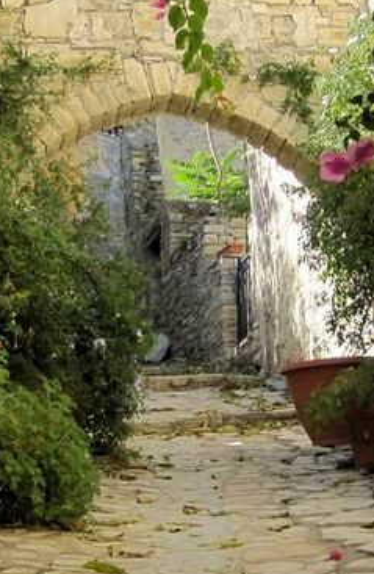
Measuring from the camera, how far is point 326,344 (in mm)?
10098

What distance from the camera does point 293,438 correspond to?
8.65m

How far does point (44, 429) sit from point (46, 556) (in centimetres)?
89

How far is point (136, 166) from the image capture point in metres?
20.2

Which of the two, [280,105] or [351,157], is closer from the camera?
[351,157]

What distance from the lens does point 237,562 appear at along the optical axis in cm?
451

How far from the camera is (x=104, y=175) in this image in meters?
21.0

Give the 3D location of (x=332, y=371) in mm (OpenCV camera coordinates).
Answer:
(867, 504, 7577)

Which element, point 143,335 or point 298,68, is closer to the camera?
point 143,335

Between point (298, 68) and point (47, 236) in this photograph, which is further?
point (298, 68)

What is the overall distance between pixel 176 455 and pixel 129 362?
34.1 inches

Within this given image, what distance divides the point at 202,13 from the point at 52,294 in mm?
4958

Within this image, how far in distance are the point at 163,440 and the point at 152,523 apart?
345 cm

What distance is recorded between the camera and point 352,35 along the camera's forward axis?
9.11 metres

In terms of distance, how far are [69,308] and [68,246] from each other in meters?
0.41

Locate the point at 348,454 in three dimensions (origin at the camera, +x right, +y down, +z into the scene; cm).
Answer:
(97, 101, 769)

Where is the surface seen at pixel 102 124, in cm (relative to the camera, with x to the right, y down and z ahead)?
(-60, -116, 897)

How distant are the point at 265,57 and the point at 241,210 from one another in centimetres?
716

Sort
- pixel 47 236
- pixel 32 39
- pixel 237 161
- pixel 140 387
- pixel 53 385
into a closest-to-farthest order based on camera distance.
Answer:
pixel 53 385 → pixel 47 236 → pixel 32 39 → pixel 140 387 → pixel 237 161

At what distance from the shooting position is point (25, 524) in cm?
520

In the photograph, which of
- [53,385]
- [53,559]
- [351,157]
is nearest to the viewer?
[351,157]

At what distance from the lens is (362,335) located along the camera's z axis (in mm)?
8970

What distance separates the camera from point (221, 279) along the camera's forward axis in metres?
15.2
